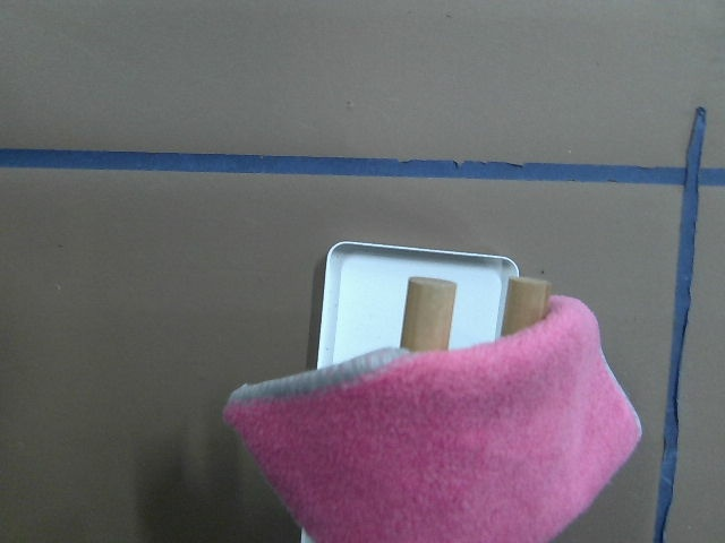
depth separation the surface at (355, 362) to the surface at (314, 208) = 0.135 m.
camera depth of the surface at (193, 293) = 0.294 m.
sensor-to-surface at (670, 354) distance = 0.307 m.
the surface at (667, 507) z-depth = 0.317 m.
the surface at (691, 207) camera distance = 0.299 m.
